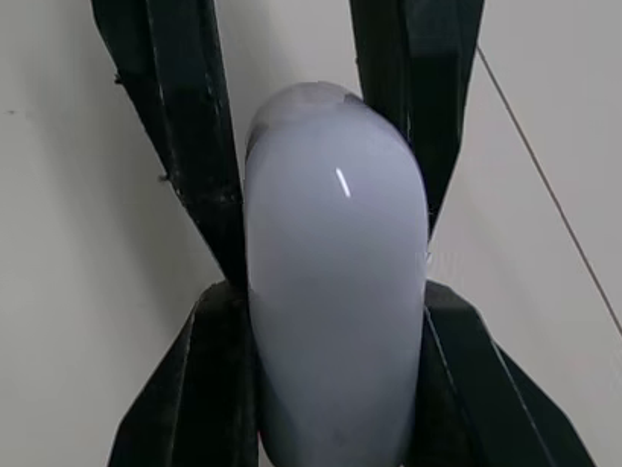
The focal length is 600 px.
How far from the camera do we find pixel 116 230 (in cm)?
16.6

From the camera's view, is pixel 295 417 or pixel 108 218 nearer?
pixel 295 417

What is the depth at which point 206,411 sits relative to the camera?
61 mm

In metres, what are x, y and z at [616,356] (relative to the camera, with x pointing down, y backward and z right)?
(0.046, -0.228, 0.113)

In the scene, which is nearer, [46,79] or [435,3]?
[435,3]

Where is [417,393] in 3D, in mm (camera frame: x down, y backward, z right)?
(20, -74, 13)

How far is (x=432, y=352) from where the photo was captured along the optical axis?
7.1cm

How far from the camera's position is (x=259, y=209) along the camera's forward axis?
6.4cm

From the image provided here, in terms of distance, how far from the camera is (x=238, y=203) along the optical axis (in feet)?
0.26

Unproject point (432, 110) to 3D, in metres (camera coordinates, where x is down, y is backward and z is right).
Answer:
(-0.016, -0.078, 0.016)

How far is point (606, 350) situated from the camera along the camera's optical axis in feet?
0.74

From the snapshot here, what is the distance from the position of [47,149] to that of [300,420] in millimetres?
131

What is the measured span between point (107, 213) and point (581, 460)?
138mm

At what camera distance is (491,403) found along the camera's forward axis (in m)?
0.06

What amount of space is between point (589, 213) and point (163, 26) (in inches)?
9.08

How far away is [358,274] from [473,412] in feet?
0.06

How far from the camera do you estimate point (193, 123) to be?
0.08 metres

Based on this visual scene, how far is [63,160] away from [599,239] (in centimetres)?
21.2

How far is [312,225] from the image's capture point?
62 millimetres

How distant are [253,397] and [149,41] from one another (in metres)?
0.05

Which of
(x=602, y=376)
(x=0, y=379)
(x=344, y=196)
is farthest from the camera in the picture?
(x=602, y=376)

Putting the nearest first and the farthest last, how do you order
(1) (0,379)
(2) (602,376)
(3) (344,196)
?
(3) (344,196) < (1) (0,379) < (2) (602,376)

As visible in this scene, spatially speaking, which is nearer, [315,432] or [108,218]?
[315,432]
